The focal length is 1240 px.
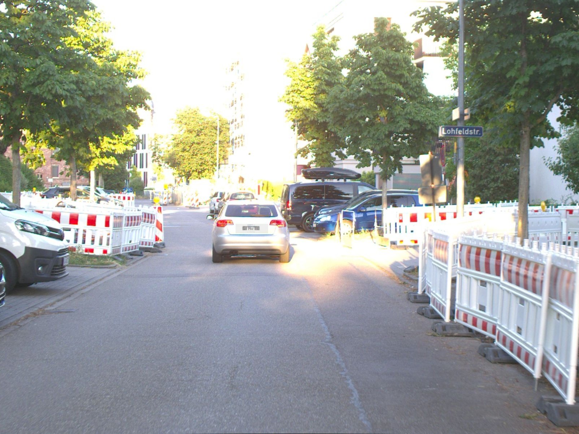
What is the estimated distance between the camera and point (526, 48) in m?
23.0

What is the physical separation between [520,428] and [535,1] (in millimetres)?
15066

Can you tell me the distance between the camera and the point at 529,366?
11370 mm

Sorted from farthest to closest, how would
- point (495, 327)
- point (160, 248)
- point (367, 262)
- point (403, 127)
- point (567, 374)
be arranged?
point (403, 127), point (160, 248), point (367, 262), point (495, 327), point (567, 374)

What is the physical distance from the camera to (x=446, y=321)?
605 inches

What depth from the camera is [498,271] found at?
12.8 metres

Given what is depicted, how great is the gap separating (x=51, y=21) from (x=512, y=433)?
19402mm

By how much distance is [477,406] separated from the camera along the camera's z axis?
30.0 ft

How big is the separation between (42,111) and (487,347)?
52.1 feet

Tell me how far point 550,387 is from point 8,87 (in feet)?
62.3

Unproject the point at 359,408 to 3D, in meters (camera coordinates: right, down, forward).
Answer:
(0.50, 1.36, 8.89)

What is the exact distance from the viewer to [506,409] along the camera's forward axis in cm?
894

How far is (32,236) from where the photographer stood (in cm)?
1813

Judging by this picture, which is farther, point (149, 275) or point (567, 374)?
point (149, 275)

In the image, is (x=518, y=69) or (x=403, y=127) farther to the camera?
(x=403, y=127)

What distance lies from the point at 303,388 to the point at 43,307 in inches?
302

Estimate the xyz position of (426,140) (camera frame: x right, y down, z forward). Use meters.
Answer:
(4.45, -2.47, 40.22)

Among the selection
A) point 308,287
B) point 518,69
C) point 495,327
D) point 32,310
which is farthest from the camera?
point 518,69

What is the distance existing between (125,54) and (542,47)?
19.6 metres

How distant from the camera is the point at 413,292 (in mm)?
19885

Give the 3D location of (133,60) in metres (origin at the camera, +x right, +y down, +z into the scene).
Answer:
(-4.91, -4.88, 38.97)

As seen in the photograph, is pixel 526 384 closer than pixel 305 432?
No

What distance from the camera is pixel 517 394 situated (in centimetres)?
984
